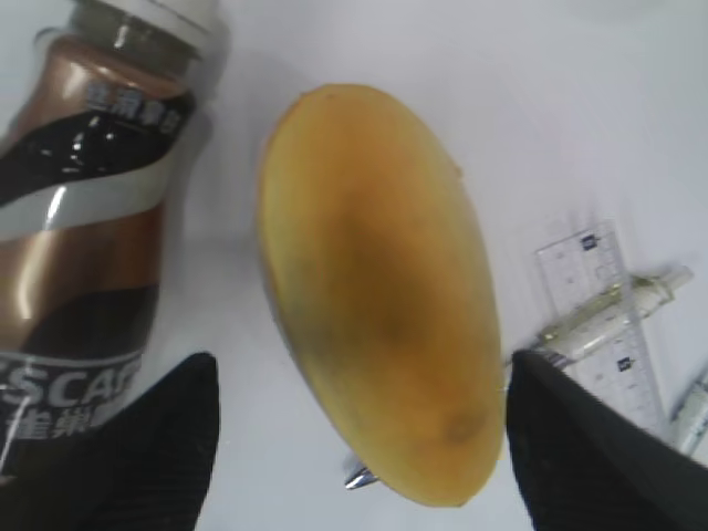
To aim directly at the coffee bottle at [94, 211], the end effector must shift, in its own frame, up.
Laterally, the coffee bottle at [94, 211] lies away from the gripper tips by 6.2 cm to the left.
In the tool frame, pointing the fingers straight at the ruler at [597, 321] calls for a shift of 8.3 cm to the right and 2.1 cm down.
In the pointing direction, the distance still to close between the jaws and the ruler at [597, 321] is 7.1 cm.
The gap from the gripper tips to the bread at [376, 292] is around 2.2 cm.
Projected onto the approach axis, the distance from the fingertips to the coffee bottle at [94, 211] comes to 1.8 cm.
